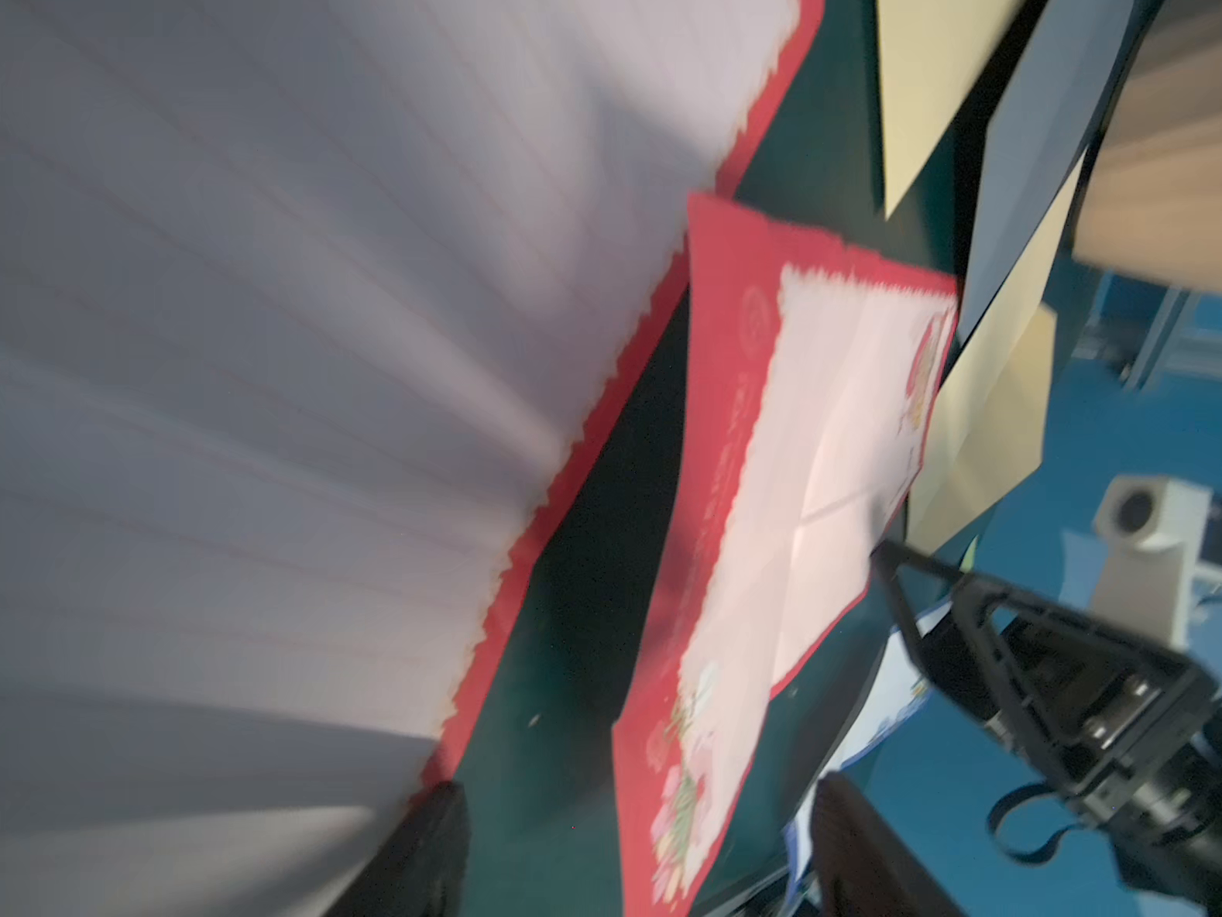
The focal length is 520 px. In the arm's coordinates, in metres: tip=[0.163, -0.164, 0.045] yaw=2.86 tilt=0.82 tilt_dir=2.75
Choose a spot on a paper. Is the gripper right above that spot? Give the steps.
Paper: pixel (941, 31)
Going straight down, the gripper lands at: (528, 672)
Gap right in the image ≈ 0.149 m
Gap up in the image ≈ 0.117 m
Image right, in the arm's axes = (cos(yaw), sin(yaw)) = (cos(2.86), sin(2.86)) = (-0.961, 0.278)
Image up, in the arm's axes = (-sin(yaw), cos(yaw)) = (-0.278, -0.961)
Move = gap right × image right + gap up × image up = 0.149 × (-0.961, 0.278) + 0.117 × (-0.278, -0.961) = (-0.176, -0.071) m
Target = tip + move = (0.163, -0.164) + (-0.176, -0.071) = (-0.013, -0.235) m
Length of the move = √((-0.176)² + (-0.071)²) = 0.190 m
Lined up (within 0.02 m)? 0.190 ≥ 0.02, so no
